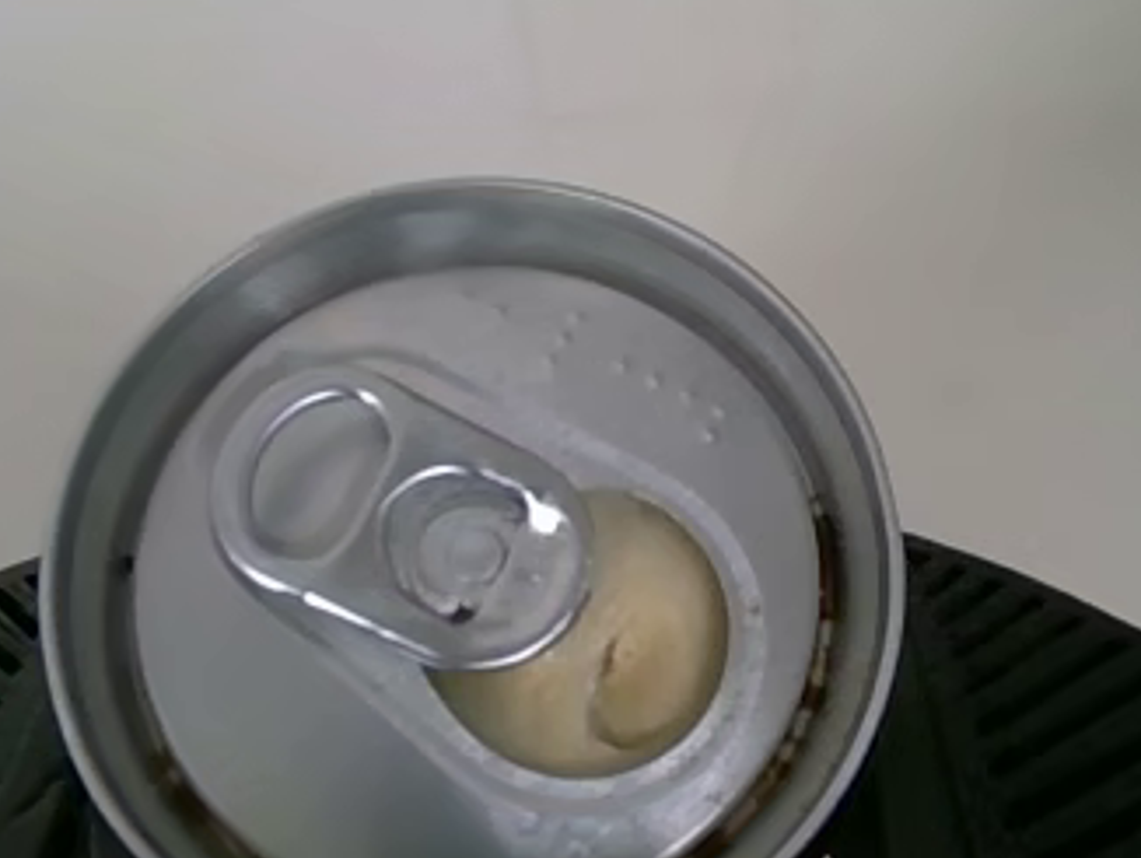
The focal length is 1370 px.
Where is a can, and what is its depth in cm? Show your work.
Pixel: (379, 478)
Endpoints: (96, 410), (847, 786)
Span in the image = √((847 - 96)² + (786 - 410)²) = 840 px
Real span ≈ 6.3 cm
Depth = focal length · real span / span in the image = 1370 · 6.3 / 840 = 10.3 cm
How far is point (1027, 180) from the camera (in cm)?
32.5
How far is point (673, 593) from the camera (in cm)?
10.3
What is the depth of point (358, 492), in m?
0.10
